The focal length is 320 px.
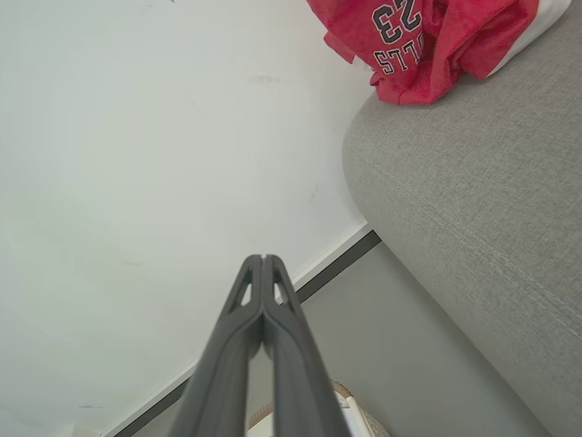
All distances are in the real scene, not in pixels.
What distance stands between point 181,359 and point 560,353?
81.3 cm

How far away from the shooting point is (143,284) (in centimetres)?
65.0

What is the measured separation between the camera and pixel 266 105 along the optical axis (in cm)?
55.0

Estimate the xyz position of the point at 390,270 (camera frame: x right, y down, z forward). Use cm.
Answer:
(21.1, 11.2, 67.7)

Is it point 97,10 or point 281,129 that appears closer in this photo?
point 97,10

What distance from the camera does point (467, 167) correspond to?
9.72 inches

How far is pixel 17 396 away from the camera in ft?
2.321

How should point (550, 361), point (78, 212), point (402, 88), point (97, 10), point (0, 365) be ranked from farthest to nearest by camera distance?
point (0, 365), point (78, 212), point (97, 10), point (402, 88), point (550, 361)

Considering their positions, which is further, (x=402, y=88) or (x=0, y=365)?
(x=0, y=365)

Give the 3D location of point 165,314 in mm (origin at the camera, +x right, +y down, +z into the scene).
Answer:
(-298, 226, 701)

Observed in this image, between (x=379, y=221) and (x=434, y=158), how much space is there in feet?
0.381

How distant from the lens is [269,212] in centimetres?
64.7

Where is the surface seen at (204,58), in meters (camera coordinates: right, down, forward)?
(-0.136, -0.249, 0.493)

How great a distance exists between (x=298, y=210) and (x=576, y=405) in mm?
532

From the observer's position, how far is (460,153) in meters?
0.258

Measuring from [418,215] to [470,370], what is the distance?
32.9cm

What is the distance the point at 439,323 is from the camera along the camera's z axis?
53.9cm

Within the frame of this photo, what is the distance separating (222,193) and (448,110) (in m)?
0.415

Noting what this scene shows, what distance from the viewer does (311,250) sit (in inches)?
28.31

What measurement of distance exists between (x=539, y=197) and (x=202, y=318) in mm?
701

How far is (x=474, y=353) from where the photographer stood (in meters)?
0.475

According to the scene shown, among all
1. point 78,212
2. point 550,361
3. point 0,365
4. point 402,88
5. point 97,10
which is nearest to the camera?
point 550,361

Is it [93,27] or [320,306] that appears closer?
[93,27]
